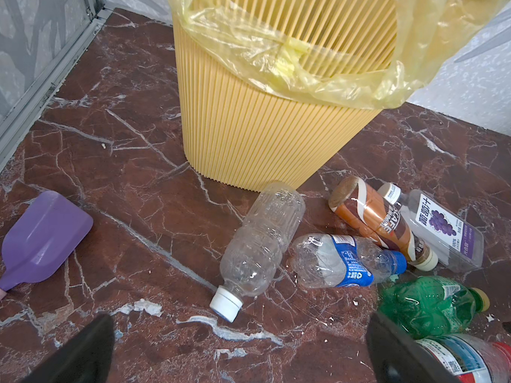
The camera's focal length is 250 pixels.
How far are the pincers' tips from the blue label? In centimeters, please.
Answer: about 26.5 centimeters
